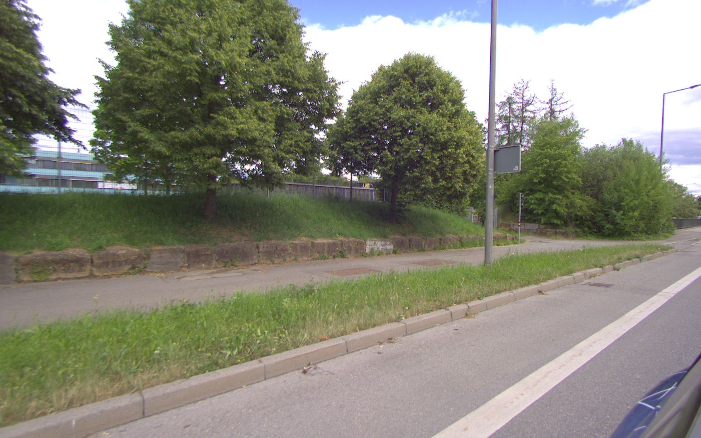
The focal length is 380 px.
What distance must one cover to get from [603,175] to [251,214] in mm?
27928

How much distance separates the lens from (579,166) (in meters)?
28.4

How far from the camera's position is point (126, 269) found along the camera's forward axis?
9.84 meters

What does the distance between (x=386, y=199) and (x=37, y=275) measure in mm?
16462

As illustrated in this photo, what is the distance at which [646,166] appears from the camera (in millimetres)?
27250

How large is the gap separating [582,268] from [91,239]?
12.6 meters

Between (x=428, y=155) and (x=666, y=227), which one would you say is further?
(x=666, y=227)

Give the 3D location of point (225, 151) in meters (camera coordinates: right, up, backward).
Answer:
(-3.48, 1.81, -10.51)

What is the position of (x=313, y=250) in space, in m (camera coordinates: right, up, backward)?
(-1.32, -1.08, -13.65)

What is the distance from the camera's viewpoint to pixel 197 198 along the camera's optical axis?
1424 centimetres

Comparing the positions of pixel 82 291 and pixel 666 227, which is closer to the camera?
pixel 82 291

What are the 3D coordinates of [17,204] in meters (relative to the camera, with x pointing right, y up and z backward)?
(-9.28, 0.38, -10.48)

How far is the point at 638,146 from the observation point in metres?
30.5

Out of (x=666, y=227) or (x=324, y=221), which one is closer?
(x=324, y=221)

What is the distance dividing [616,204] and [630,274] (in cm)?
2189

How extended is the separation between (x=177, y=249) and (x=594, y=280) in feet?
35.0

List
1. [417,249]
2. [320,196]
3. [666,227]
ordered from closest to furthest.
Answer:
[417,249] → [320,196] → [666,227]

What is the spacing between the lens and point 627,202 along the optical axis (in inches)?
1061

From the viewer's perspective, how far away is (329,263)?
12575 millimetres

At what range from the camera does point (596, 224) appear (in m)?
28.6

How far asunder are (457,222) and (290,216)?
1067 cm

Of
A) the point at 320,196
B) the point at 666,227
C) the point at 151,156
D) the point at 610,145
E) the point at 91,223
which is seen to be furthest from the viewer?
the point at 610,145

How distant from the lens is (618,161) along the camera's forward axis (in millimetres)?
29558
